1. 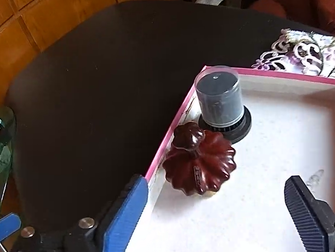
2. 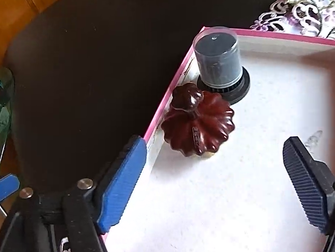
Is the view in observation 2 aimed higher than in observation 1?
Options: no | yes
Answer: no
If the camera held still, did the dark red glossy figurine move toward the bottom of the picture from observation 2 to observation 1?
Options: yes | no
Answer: yes
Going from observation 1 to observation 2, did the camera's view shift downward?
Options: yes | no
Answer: yes
